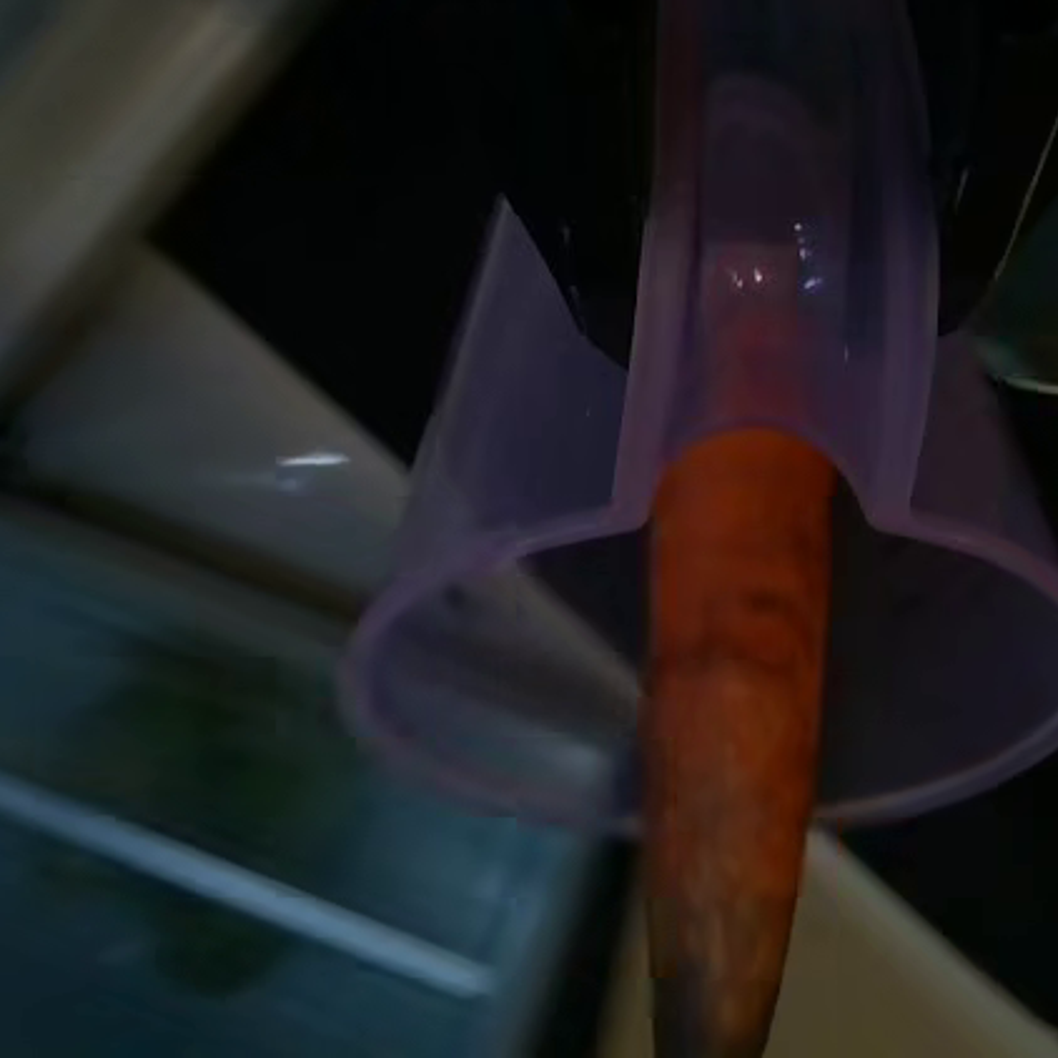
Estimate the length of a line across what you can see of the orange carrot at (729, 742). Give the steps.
Real size ≈ 1.7 cm
Opposite edges: (643, 738), (818, 747)
Size in pixels = √((818 − 643)² + (747 − 738)²) = 175 px
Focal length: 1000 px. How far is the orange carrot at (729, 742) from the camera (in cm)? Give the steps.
Distance from the camera = focal length × real size / size in pixels = 1000 × 1.7 / 175 = 9.7 cm
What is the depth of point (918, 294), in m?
0.082
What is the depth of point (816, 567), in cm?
9.2
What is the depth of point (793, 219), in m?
0.084
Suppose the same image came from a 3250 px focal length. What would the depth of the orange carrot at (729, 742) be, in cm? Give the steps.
Distance from the camera = focal length × real size / size in pixels = 3250 × 1.7 / 175 = 31.6 cm
